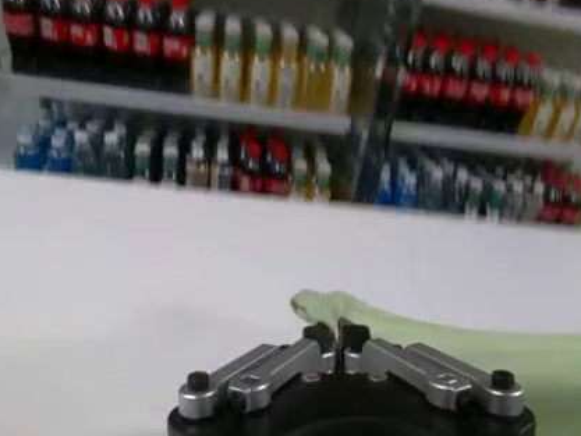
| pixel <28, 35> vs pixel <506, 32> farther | pixel <506, 32> |
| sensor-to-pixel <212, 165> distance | 1.29 metres |
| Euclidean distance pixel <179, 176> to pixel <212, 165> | 0.10 metres |
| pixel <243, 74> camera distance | 1.22 metres |
